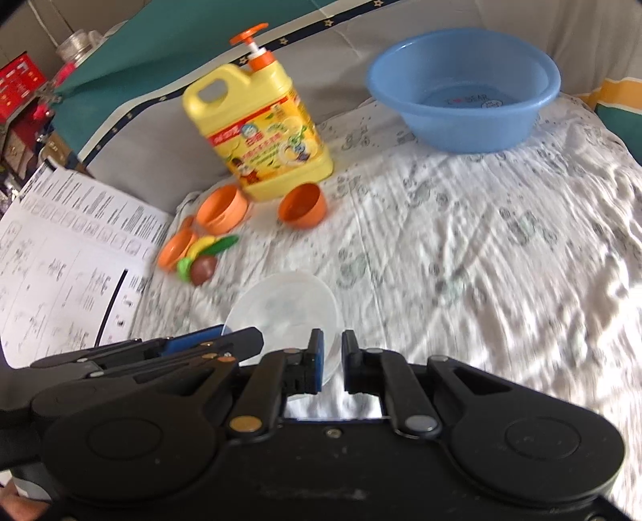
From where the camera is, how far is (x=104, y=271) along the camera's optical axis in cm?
51.2

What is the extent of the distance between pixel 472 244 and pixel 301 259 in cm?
20.2

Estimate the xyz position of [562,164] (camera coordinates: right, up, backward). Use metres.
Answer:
(0.286, 0.124, -0.273)

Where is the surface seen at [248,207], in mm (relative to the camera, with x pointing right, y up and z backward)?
(-143, 98, -491)

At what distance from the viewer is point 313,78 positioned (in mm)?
456

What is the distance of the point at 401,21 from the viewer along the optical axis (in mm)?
361

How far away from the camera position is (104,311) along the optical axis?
18.51 inches

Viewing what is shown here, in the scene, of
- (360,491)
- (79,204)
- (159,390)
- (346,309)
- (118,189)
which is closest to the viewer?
(360,491)

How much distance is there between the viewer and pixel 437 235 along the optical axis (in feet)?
1.003

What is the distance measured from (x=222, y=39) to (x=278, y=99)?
250 millimetres

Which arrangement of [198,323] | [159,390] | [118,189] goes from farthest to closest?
[118,189] > [198,323] > [159,390]

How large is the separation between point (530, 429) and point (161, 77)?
71.3cm

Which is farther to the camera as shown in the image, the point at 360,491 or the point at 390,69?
the point at 390,69

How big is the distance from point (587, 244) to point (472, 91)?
0.332m

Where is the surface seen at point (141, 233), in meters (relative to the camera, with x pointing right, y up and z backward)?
(-0.466, 0.077, -0.620)

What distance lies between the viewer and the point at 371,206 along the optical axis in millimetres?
368

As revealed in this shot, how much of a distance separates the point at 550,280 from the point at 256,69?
1.339ft

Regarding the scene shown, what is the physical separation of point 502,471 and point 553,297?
0.242 m

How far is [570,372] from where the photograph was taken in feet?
0.558

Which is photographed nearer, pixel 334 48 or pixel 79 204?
pixel 334 48

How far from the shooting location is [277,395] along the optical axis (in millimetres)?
67

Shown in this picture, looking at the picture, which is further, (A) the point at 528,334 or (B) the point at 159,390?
(A) the point at 528,334

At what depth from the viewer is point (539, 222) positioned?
25.5 centimetres
